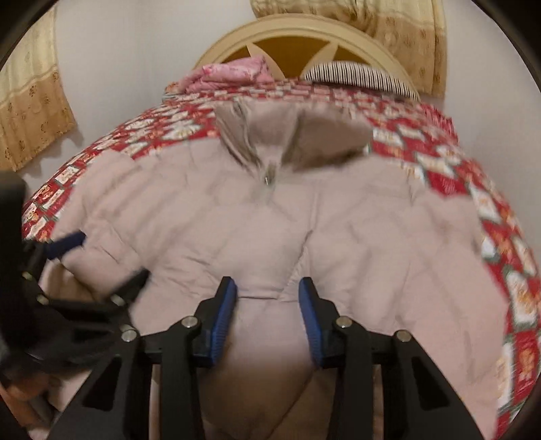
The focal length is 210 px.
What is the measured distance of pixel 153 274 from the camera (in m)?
0.133

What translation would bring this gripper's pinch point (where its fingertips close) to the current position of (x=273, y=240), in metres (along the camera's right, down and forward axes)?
(0.005, -0.029, 0.015)

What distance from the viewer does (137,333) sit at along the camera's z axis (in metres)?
0.065

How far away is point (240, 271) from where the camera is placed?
0.424 ft

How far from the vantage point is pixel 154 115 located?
2.138 ft

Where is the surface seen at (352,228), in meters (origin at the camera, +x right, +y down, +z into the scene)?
(0.067, -0.001, 0.147)

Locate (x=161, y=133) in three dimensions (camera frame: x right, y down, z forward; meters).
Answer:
(-0.252, -0.237, 0.420)

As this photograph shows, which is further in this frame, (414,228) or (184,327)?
(414,228)

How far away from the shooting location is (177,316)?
110 mm

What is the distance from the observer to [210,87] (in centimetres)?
90.1

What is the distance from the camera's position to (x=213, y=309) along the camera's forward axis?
0.286 feet

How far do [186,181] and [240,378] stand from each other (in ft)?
0.636

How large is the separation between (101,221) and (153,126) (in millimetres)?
484

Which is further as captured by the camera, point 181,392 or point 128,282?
point 128,282

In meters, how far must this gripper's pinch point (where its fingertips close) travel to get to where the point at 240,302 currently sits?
0.021

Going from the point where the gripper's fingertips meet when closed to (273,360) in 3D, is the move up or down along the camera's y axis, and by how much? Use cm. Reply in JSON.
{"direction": "down", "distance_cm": 2.9}

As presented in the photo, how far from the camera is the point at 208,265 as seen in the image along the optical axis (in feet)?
0.441

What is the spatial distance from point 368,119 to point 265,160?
39.6cm

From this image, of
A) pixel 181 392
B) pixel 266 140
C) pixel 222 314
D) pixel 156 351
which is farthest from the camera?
pixel 266 140

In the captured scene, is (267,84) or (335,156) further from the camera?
(267,84)

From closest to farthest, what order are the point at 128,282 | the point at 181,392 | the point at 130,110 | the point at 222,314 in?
the point at 181,392 → the point at 222,314 → the point at 128,282 → the point at 130,110

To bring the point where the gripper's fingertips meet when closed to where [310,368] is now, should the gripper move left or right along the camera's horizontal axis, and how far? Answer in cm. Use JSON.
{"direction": "right", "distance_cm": 2.2}

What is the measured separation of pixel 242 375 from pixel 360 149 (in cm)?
25.8

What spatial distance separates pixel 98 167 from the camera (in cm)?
20.1

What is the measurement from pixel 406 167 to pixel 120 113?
6.234 feet

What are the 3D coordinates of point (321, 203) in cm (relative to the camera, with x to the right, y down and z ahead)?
(5.0, -2.4, 17.7)

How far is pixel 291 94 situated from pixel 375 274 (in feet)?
2.475
